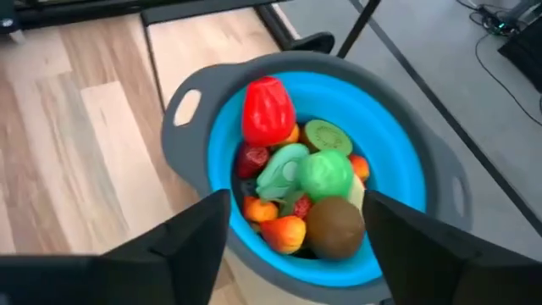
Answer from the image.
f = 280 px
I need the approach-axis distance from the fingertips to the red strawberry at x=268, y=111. Approximately 128 mm.
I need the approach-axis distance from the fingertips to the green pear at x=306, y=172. Approximately 118 mm.
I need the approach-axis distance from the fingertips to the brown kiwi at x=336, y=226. Approximately 79 mm.
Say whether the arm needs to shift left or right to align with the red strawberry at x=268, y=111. Left.
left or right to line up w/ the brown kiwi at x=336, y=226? Right.
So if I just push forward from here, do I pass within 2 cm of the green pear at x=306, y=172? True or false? False.
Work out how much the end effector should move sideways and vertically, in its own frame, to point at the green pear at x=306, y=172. Right by 19 mm; down by 41 mm.
